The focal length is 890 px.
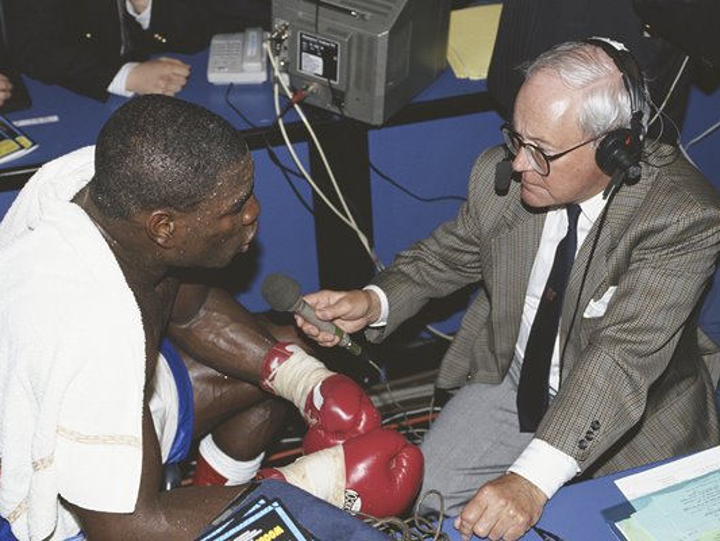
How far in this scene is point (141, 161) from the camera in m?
1.45

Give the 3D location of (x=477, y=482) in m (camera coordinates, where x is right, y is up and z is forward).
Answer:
(0.28, -0.50, 2.08)

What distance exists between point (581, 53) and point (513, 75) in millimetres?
615

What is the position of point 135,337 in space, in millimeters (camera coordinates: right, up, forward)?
(-388, -116, 1544)

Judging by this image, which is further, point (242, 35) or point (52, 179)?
point (242, 35)

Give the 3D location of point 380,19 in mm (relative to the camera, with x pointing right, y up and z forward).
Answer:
(50, 612, 2169)

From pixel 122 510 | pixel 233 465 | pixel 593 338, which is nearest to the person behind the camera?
pixel 122 510

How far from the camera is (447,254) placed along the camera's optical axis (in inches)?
81.8

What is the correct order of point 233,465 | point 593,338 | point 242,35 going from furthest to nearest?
point 242,35 → point 233,465 → point 593,338

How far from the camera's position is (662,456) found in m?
1.92

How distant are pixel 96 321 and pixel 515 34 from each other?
1.31m

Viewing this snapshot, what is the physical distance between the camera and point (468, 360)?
2.22 m

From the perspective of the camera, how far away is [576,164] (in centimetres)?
170

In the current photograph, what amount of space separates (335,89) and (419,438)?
1.00 meters

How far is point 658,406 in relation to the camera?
1957mm

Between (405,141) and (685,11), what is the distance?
0.80m

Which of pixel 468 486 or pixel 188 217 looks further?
pixel 468 486

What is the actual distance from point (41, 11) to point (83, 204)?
1.15m

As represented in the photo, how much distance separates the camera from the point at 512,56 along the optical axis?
89.2 inches

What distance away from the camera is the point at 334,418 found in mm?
1745

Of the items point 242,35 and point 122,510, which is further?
point 242,35

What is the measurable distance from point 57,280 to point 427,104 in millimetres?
1250

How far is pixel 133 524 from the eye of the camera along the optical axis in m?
1.51
